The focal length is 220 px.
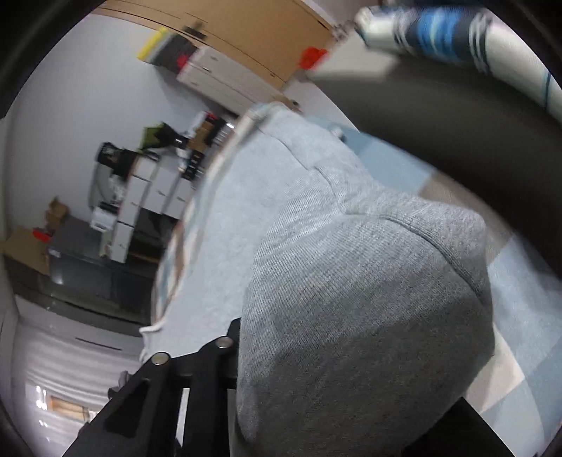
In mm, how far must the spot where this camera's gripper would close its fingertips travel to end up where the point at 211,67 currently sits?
1307

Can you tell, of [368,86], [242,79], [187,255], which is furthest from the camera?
[242,79]

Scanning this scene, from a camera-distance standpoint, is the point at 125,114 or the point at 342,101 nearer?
the point at 342,101

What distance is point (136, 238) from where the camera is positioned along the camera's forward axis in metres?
1.71

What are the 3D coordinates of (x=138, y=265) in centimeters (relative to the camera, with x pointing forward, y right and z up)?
(157.0, -130.6, -18.4)

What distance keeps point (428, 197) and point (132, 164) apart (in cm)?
159.6

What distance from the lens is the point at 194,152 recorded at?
3.325 feet

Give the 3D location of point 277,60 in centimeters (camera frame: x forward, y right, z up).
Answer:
(124.2, -8.1, 143.0)

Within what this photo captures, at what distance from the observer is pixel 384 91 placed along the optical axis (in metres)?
0.10

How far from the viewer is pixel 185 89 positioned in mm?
1188

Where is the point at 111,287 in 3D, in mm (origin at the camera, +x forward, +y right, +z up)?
(1483, -1637, -403)

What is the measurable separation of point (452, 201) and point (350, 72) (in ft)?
0.40

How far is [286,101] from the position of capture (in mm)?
997

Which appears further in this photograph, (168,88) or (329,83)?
(168,88)

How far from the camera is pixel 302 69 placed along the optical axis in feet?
4.30

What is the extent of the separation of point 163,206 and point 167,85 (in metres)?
0.94

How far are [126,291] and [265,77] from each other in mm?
2221

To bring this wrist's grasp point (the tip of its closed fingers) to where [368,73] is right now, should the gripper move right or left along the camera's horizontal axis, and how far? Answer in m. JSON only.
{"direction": "right", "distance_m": 0.055}

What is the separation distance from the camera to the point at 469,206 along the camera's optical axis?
9.6 cm

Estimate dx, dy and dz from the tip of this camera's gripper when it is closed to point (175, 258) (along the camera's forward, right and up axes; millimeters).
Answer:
(369, -286, 0)

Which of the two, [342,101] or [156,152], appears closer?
[342,101]

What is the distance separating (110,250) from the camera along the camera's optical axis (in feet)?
4.23

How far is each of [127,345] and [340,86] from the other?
10.801 ft

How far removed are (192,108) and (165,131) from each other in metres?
0.34

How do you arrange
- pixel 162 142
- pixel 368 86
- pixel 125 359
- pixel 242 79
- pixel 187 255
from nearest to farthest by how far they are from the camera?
pixel 368 86 < pixel 187 255 < pixel 242 79 < pixel 162 142 < pixel 125 359

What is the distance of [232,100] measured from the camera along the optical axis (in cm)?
102.6

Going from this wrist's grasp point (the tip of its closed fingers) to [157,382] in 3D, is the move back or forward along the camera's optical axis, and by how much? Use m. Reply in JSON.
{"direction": "back", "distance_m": 0.078}
